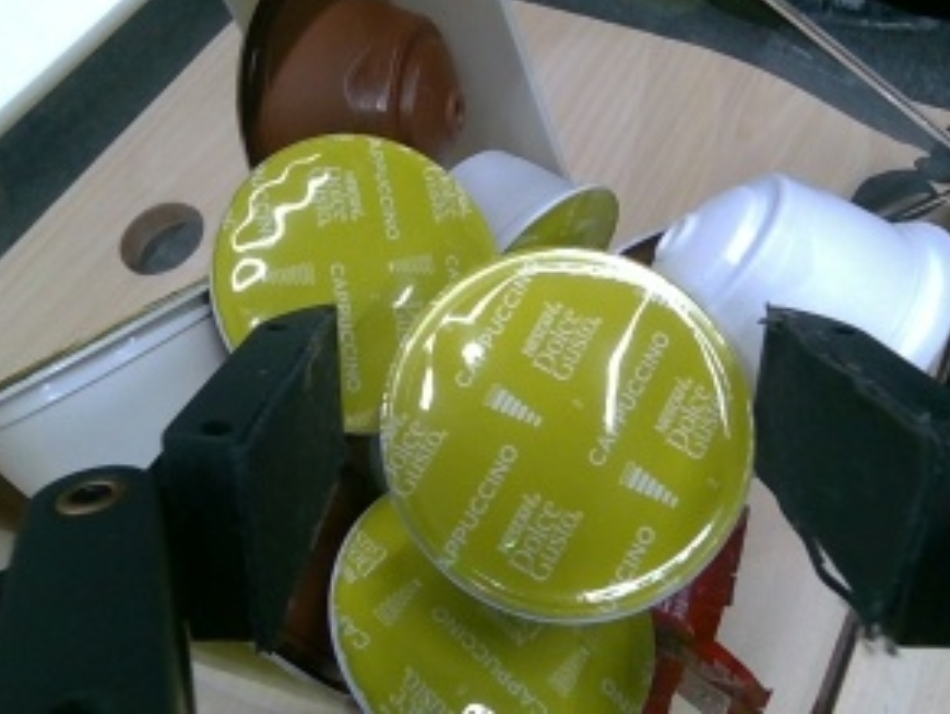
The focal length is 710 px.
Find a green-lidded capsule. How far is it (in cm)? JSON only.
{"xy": [565, 427], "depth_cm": 8.7}
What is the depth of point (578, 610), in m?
0.082
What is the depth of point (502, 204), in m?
0.150
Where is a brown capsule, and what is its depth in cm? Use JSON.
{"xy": [355, 67], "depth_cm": 13.2}
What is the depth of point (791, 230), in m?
0.110
